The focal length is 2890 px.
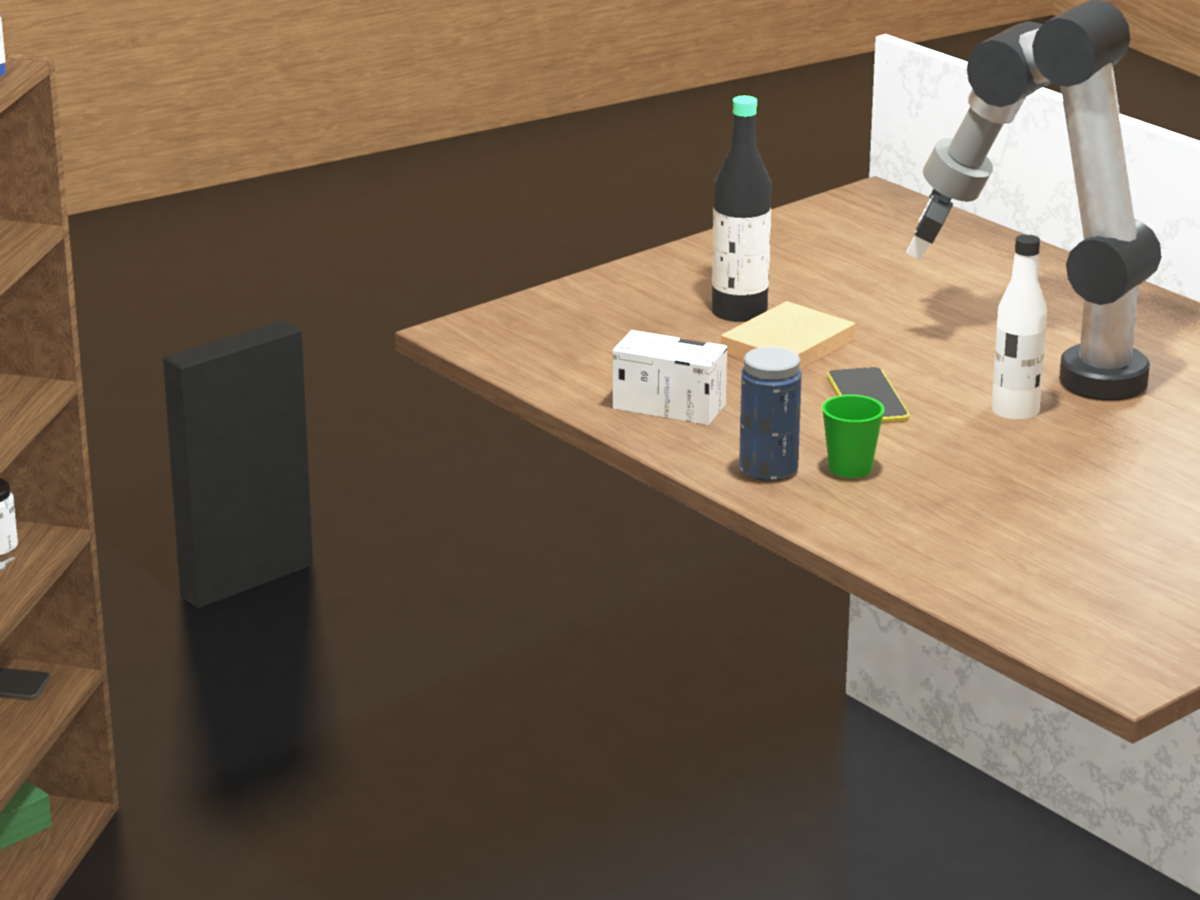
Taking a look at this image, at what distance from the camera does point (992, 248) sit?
411.1cm

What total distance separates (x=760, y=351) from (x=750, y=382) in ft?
0.159

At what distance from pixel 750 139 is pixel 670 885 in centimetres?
117.4

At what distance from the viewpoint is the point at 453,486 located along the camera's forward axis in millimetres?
5457

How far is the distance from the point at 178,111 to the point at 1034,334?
357.3 centimetres

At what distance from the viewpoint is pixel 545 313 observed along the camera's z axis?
390.3 cm

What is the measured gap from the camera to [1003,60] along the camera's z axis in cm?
358.3

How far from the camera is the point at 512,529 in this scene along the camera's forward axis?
5302mm

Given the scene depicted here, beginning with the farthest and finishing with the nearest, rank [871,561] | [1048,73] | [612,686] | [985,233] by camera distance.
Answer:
[612,686] > [985,233] > [1048,73] > [871,561]

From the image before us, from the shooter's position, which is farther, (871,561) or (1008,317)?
(1008,317)

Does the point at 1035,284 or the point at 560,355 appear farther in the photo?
the point at 560,355

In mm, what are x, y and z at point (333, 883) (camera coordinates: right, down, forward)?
(-397, 646, 4298)

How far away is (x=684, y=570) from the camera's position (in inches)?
203.29

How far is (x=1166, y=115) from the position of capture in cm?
730.2

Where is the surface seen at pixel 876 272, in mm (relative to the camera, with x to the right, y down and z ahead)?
(386, -248, 4032)

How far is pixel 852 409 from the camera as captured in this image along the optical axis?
11.448ft

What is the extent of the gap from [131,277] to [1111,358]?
319.1 centimetres
